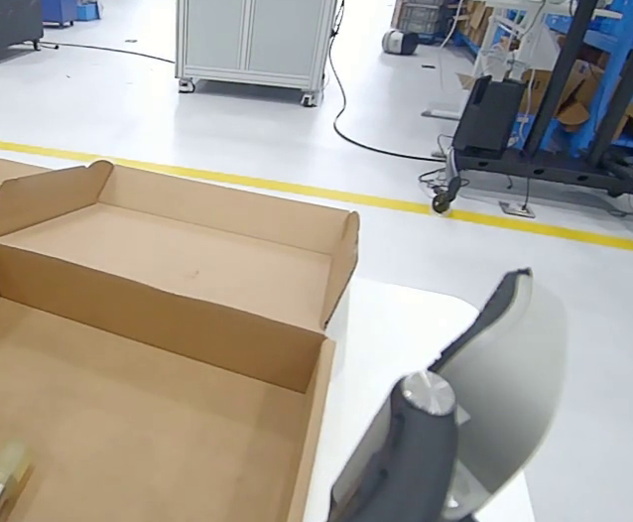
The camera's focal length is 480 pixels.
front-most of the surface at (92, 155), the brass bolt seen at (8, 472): The brass bolt seen at (8, 472)
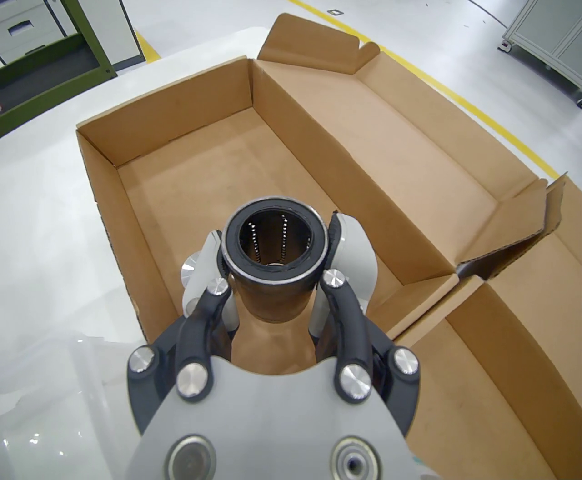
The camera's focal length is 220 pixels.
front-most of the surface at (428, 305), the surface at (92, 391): The surface at (428, 305)
